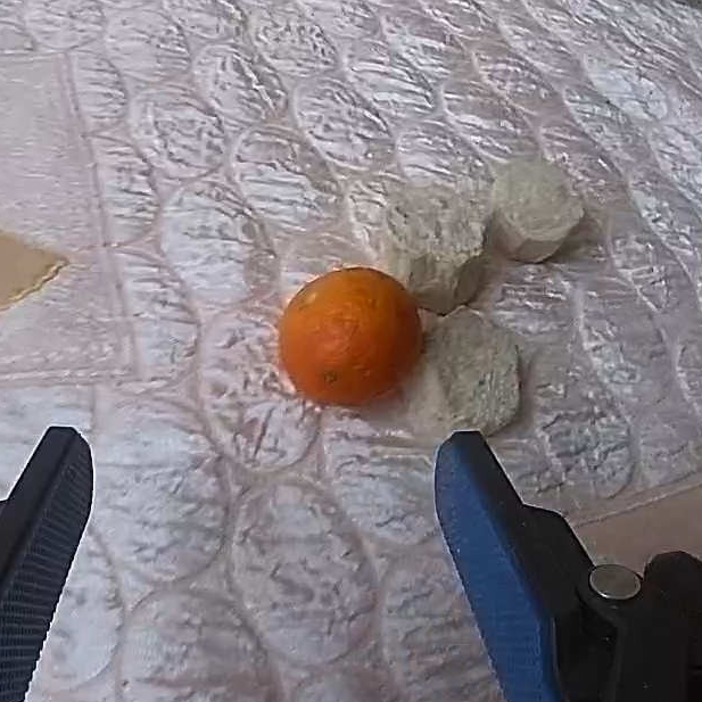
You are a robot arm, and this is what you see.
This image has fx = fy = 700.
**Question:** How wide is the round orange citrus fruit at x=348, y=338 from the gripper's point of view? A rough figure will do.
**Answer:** Roughly 3 cm

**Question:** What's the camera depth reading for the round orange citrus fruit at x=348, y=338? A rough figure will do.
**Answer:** Roughly 15 cm

